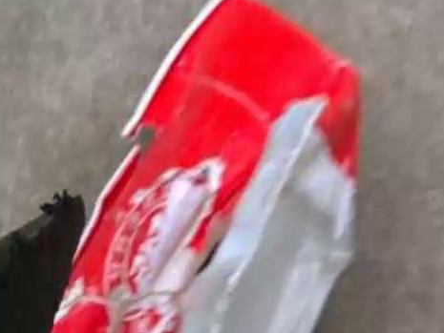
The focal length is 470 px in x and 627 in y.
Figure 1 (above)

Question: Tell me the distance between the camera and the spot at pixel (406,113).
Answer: around 176 millimetres

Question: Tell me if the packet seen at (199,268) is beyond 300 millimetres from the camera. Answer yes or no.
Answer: no

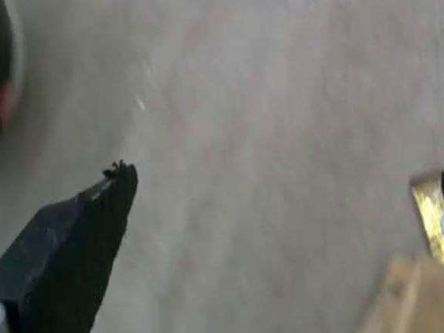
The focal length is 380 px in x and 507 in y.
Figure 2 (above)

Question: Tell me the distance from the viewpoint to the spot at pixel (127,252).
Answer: around 399 millimetres

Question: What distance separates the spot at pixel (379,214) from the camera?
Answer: around 325 millimetres

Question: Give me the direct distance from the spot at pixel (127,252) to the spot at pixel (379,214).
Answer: around 253 millimetres

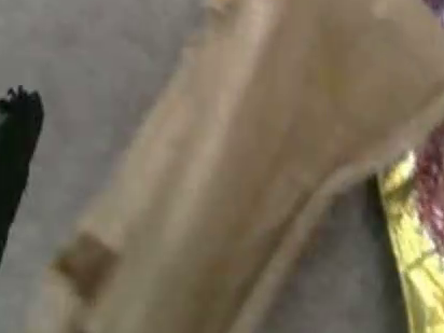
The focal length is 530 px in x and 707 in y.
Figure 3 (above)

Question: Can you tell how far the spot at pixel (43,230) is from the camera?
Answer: around 174 millimetres

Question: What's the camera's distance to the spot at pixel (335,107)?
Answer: around 132 millimetres

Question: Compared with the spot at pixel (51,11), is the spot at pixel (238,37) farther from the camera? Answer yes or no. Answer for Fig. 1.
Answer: no

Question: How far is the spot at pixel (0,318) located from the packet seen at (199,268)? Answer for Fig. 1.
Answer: around 53 millimetres

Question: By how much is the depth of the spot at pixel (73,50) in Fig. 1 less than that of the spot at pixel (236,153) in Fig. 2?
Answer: 199 millimetres

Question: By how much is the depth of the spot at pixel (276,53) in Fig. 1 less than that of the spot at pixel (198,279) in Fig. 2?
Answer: 207 millimetres

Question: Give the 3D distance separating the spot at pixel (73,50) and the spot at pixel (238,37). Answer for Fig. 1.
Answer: around 71 millimetres

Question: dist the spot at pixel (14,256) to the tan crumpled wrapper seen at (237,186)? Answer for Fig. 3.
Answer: around 91 millimetres

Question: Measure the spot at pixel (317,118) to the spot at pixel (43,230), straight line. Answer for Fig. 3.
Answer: around 97 millimetres

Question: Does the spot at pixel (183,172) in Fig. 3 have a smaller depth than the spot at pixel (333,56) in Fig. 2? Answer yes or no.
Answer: yes

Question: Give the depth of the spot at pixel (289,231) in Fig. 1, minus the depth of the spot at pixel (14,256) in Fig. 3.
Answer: -42 millimetres

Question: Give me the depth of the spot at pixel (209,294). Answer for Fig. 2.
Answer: around 357 millimetres

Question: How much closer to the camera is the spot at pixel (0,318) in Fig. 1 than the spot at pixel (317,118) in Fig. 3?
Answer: 46 millimetres

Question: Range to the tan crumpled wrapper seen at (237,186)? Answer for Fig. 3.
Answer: around 124 millimetres

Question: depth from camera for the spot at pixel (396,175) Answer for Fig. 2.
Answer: around 329 millimetres

